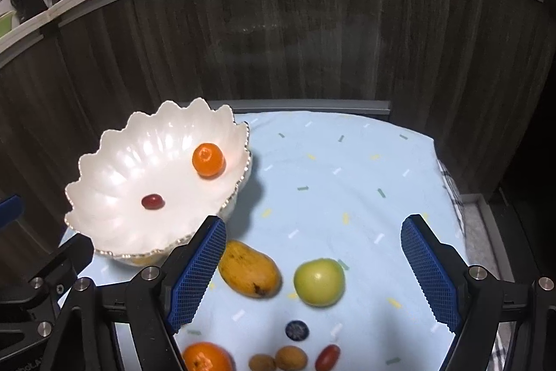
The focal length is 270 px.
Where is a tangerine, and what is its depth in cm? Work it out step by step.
Pixel: (208, 159)
Opposite edges: (200, 144), (217, 178)
Apparent span = sqrt((217 - 200)^2 + (178 - 144)^2) = 38 px
Actual span: about 5.1 cm
Depth = focal length * actual span / apparent span = 270 * 5.1 / 38 = 36.2 cm
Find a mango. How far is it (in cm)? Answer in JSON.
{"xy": [248, 270], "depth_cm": 22.5}
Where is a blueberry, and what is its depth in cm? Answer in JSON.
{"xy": [296, 329], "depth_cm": 19.8}
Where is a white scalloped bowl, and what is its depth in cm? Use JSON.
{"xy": [115, 167], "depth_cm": 33.6}
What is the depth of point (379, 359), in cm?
17.6
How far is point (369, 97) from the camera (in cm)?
58.6
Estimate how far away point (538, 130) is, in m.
0.492
